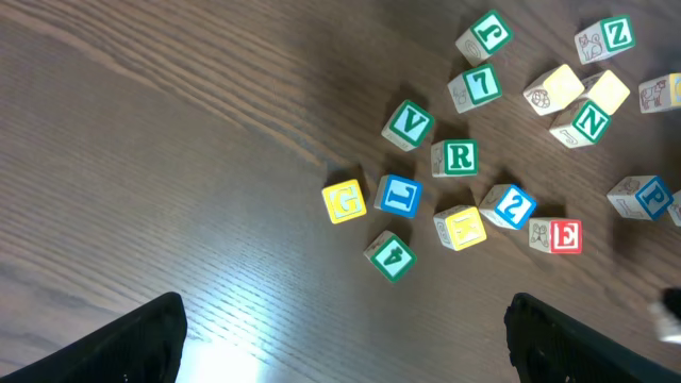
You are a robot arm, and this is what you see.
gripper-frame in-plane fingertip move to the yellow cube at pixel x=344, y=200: right by 0.1 centimetres / down by 5.8 centimetres
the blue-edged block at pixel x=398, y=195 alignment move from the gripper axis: right by 4.6 centimetres / down by 5.6 centimetres
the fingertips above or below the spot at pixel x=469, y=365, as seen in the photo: above
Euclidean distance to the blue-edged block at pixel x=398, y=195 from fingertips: 19.9 centimetres
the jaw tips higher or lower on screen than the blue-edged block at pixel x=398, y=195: lower
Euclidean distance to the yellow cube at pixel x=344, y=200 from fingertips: 18.8 centimetres
